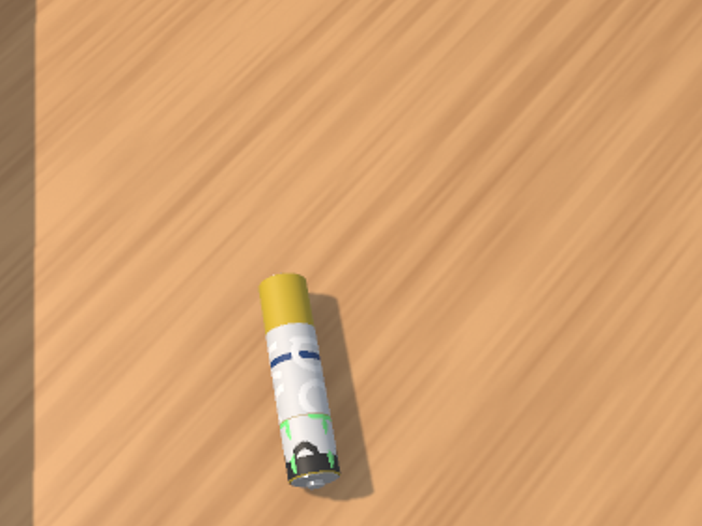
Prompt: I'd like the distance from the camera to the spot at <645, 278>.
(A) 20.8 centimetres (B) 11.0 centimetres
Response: A

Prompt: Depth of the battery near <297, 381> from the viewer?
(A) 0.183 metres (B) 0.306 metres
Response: A

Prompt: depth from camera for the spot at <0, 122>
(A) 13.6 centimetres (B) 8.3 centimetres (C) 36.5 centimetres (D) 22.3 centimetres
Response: D

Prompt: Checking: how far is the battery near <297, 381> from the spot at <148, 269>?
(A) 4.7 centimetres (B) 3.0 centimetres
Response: A

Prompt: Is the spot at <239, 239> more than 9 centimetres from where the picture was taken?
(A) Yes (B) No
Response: A

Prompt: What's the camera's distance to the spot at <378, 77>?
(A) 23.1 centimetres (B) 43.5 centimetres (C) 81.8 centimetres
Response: A

